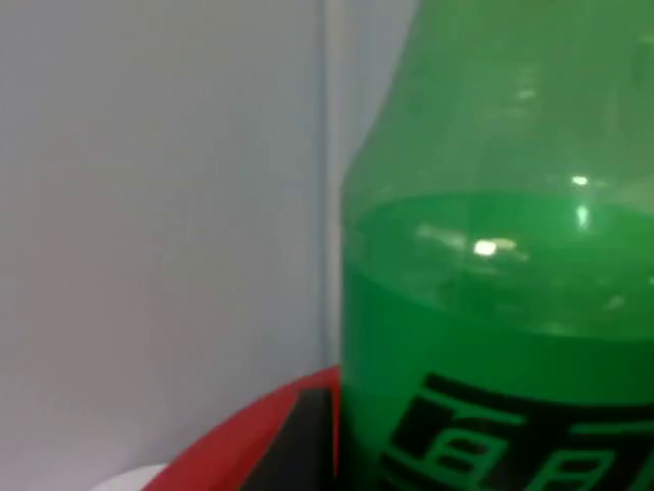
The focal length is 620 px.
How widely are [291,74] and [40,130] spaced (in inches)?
4.33

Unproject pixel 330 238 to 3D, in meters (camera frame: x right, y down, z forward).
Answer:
(0.000, -0.009, 0.332)

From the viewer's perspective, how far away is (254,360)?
12.55 inches

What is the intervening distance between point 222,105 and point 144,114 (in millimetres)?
35

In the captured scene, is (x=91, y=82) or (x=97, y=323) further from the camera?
(x=97, y=323)

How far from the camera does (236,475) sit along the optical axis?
8.84 inches

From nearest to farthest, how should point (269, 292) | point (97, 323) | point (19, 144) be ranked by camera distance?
point (19, 144)
point (97, 323)
point (269, 292)

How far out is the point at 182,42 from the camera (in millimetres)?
236

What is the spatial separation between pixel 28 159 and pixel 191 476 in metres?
0.121

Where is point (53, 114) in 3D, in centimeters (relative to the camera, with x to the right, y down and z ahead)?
(-9.3, -4.8, 21.2)

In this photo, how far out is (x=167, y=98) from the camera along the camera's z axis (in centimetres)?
23.9

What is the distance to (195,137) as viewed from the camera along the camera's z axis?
253mm

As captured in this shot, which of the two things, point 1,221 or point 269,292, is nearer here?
point 1,221

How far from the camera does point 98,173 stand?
22.9cm

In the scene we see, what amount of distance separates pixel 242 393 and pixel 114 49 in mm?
176

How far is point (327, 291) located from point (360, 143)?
0.082m

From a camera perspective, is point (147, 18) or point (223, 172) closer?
point (147, 18)

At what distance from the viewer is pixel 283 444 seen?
0.093 m

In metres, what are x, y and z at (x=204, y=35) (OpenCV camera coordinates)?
(-0.048, -0.084, 0.241)

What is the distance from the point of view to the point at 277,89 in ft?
0.899

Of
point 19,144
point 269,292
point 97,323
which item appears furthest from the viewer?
point 269,292

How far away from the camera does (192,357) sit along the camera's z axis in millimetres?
288

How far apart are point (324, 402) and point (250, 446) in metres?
0.135
